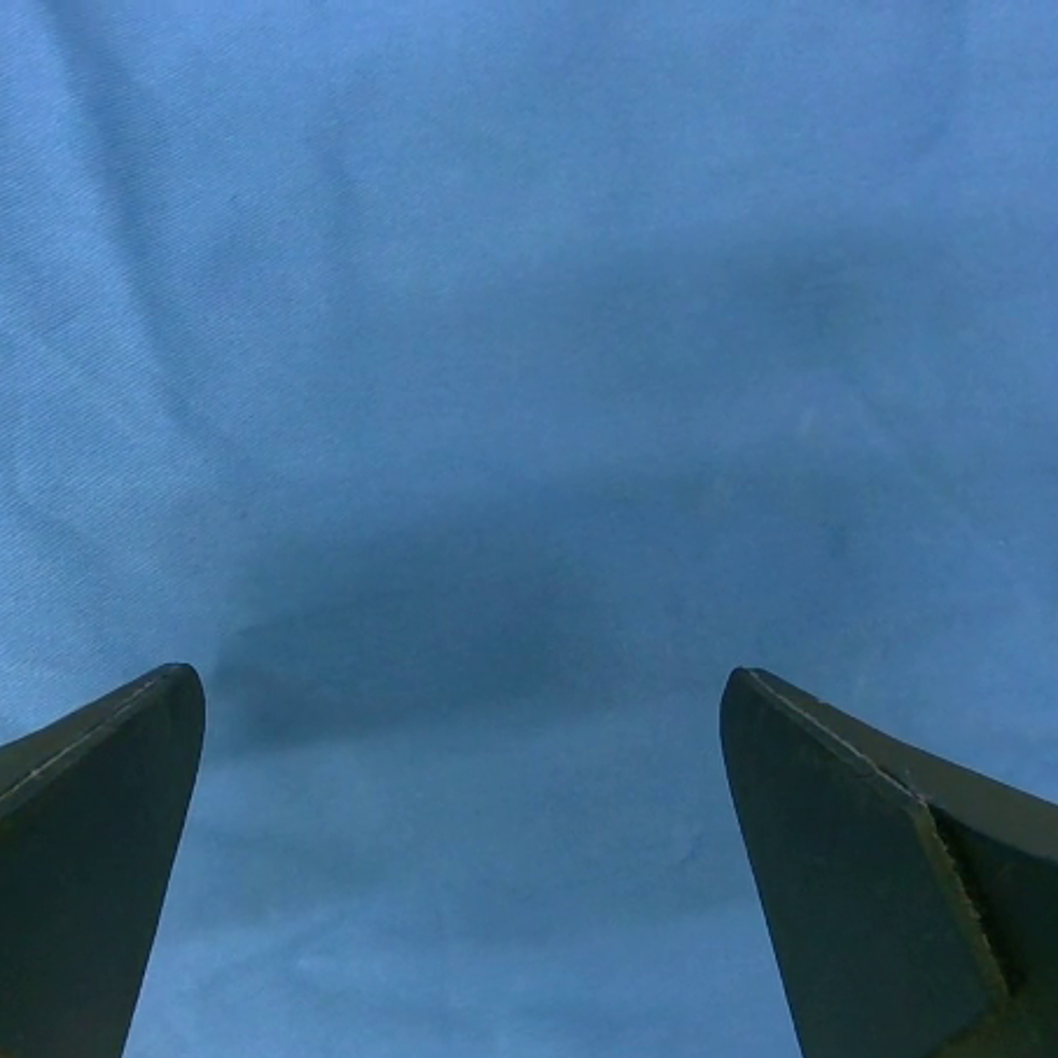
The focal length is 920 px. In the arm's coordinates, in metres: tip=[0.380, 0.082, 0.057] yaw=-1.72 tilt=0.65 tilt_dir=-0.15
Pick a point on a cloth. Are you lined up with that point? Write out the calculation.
Cloth: pixel (458, 374)
Going straight down, the gripper lands at: (446, 595)
Gap right in the image ~ 0.002 m
Gap up in the image ~ 0.046 m
Image right, in the arm's axes = (cos(yaw), sin(yaw)) = (cos(-1.72), sin(-1.72)) = (-0.149, -0.989)
Image up, in the arm's axes = (-sin(yaw), cos(yaw)) = (0.989, -0.149)
Move = gap right * image right + gap up * image up = 0.002 * (-0.149, -0.989) + 0.046 * (0.989, -0.149) = (0.045, -0.009) m
Target = tip + move = (0.380, 0.082) + (0.045, -0.009) = (0.425, 0.073) m
Distance to move = sqrt(0.045**2 + (-0.009)**2) = 0.046 m
Lined up (within 0.02 m)? 0.046 >= 0.02, so no
